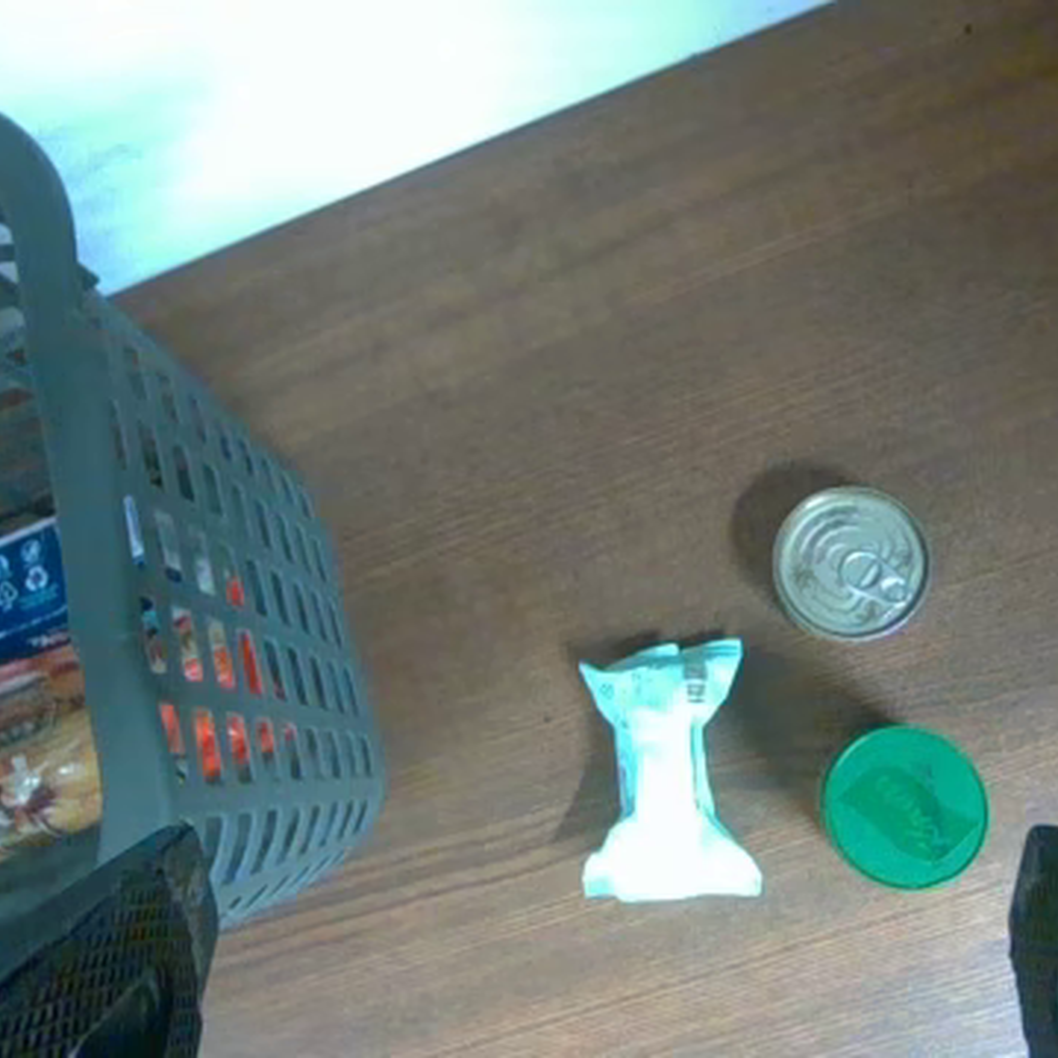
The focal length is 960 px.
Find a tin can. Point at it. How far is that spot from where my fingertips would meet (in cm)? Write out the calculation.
Where the fingertips would meet: pixel (615, 876), depth ≈ 9.5 cm
Tin can: pixel (850, 545), depth ≈ 46.7 cm
Ahead = object depth - fingertip depth = 46.7 - 9.5 = 37.2 cm
Right of the fingertips ≈ 11.4 cm
Down from the fingertips ≈ -2.6 cm
Distance = √(ahead² + right² + down²) = √(37.2² + 11.4² + (-2.6)²) = 39.0 cm
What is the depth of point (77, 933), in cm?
7.3
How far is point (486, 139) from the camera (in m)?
0.593
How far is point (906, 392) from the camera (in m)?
0.514
